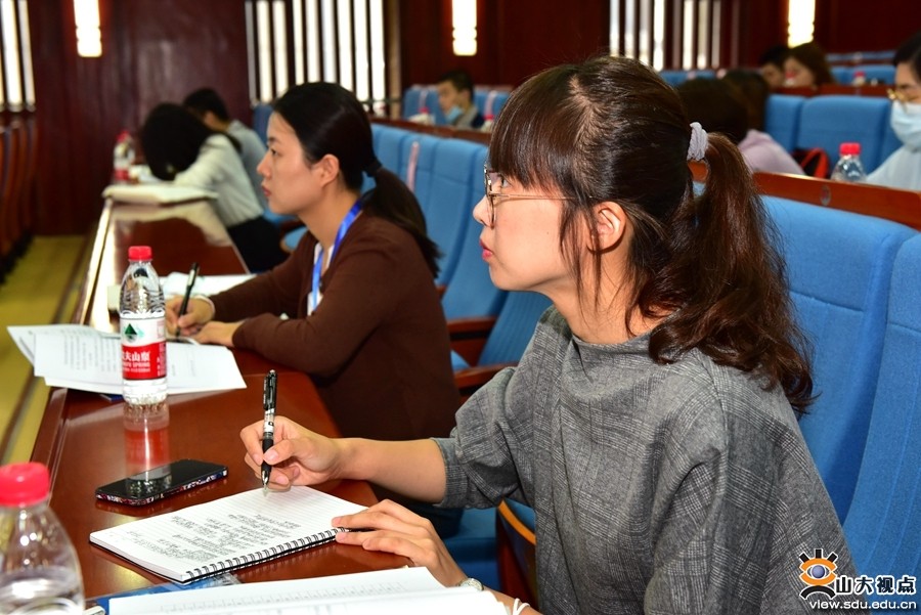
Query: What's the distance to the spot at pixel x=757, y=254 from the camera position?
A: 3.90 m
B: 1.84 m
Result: B
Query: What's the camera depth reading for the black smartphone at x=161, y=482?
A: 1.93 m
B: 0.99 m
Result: A
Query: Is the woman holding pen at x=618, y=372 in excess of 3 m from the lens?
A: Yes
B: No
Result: B
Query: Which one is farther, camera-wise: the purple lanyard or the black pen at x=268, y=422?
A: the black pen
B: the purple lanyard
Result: B
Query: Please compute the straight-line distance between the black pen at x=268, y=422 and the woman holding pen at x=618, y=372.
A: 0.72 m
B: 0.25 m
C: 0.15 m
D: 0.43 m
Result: D
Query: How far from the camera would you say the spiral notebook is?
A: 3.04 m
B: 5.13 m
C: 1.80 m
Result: C
